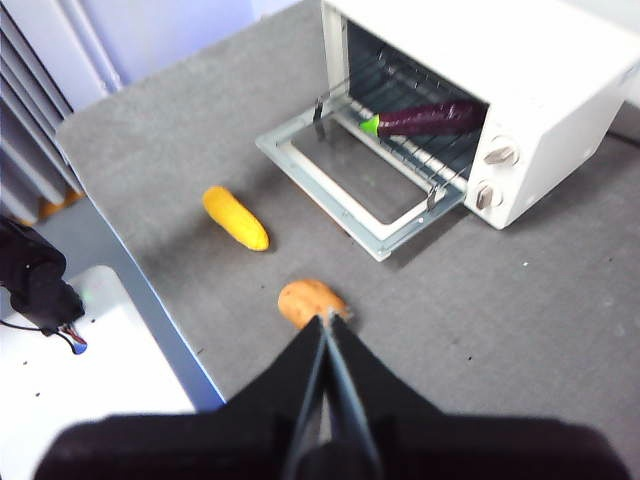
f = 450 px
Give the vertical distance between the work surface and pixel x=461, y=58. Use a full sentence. Measured up from the work surface, pixel x=461, y=58 is at 20.3 cm.
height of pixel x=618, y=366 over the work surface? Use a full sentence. Relative to the work surface, the height of pixel x=618, y=366 is 0.0 cm.
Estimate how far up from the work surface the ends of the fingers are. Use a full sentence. To bring its tips level with the work surface, the hand must descend 41.1 cm.
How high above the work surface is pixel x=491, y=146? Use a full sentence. Pixel x=491, y=146 is 14.7 cm above the work surface.
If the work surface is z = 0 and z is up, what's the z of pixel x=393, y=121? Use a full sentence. Pixel x=393, y=121 is 10.9 cm above the work surface.
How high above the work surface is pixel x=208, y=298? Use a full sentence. Measured up from the work surface, pixel x=208, y=298 is at 0.0 cm.
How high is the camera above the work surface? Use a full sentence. The camera is 53.7 cm above the work surface.
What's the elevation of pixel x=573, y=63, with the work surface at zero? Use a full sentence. Relative to the work surface, the height of pixel x=573, y=63 is 20.3 cm.
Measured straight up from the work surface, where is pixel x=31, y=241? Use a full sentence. Pixel x=31, y=241 is 13.3 cm above the work surface.
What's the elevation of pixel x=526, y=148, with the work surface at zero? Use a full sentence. Pixel x=526, y=148 is 16.9 cm above the work surface.
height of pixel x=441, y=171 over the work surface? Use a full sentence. Relative to the work surface, the height of pixel x=441, y=171 is 5.0 cm.
